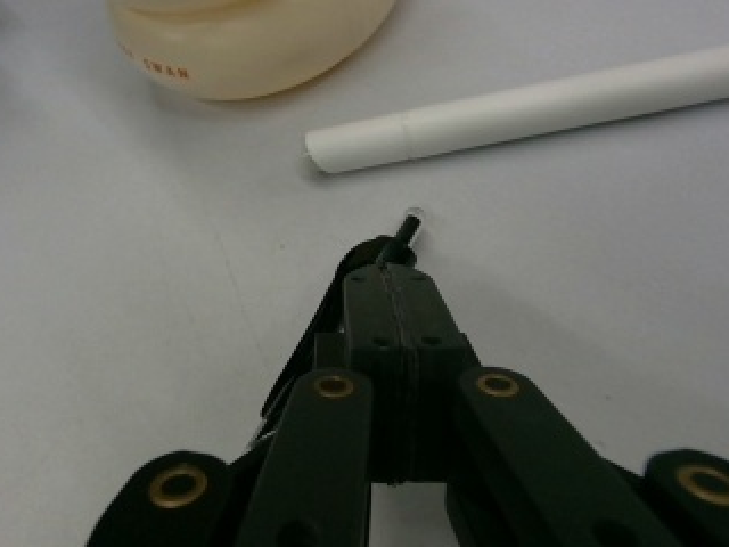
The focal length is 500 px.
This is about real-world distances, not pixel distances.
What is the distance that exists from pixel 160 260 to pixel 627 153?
0.127 m

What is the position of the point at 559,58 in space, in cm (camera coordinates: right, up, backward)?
(5.5, 6.1, -14.3)

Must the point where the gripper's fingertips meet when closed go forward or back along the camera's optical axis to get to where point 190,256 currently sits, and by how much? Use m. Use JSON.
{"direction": "forward", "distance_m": 0.025}

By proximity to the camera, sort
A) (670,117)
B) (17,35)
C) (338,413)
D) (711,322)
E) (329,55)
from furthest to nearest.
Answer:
1. (17,35)
2. (329,55)
3. (670,117)
4. (711,322)
5. (338,413)

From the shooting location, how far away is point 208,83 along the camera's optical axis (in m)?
0.145

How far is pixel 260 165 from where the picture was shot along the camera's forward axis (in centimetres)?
14.8

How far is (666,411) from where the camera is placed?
98 millimetres

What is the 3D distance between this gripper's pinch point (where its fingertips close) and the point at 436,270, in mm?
18

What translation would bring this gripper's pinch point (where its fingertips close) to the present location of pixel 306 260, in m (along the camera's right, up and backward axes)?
(-0.019, 0.010, -0.017)

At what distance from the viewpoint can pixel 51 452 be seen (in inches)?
4.69

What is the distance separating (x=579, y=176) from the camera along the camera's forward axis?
12.5 cm

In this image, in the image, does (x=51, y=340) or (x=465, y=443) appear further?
(x=51, y=340)

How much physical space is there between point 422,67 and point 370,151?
0.041m

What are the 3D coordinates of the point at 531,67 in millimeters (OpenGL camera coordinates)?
(48, 59, -143)

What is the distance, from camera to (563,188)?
0.408ft

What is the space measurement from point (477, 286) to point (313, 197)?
0.052 m

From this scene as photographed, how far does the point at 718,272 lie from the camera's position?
10.8cm

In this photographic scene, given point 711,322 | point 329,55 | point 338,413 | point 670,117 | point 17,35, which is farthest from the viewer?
point 17,35

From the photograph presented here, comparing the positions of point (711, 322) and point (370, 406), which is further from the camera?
point (711, 322)

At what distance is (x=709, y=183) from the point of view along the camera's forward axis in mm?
118

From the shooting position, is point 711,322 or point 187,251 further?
point 187,251

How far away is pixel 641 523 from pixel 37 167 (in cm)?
19.7

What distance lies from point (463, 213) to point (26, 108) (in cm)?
17.6

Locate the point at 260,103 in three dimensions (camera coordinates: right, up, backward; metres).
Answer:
(-0.034, 0.055, -0.160)

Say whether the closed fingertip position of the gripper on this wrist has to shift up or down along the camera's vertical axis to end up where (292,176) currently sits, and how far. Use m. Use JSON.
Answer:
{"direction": "up", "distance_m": 0.035}

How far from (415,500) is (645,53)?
13.0 cm

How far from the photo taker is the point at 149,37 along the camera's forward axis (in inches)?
5.38
